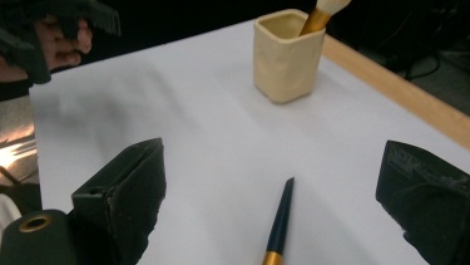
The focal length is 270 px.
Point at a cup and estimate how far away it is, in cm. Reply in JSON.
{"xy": [287, 52], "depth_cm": 35.6}
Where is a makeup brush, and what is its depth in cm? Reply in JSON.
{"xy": [326, 10], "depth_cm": 34.3}
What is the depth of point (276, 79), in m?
0.39
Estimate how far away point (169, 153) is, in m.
0.36
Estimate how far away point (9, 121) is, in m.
1.32
